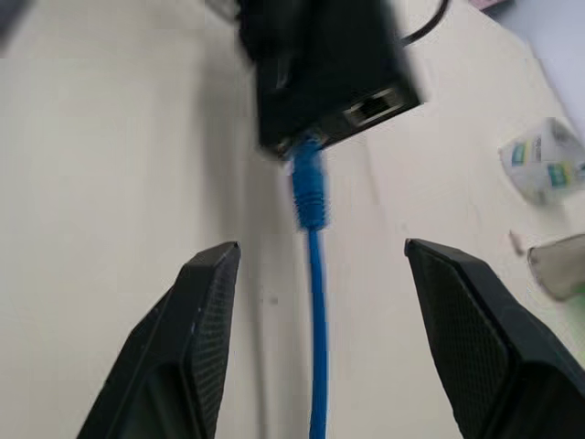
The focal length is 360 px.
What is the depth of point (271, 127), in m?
0.165
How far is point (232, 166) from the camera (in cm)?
20.6
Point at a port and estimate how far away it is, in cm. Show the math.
Location: (385, 102)
Edge pixels: (348, 121), (398, 96)
Size in the image = sqrt((398 - 348)^2 + (121 - 96)^2) = 56 px
Actual size: about 2.1 cm
Distance from the camera = focal length * actual size / size in the image = 360 * 2.1 / 56 = 13.5 cm
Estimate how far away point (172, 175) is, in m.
0.186
